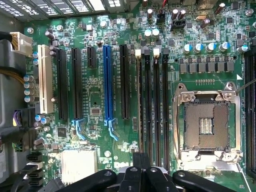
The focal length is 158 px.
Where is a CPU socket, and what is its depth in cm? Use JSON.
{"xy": [206, 120], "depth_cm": 18.7}
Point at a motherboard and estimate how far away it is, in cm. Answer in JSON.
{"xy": [96, 100], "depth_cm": 20.3}
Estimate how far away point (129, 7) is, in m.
0.19
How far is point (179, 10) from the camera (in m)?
0.19
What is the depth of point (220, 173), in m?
0.19
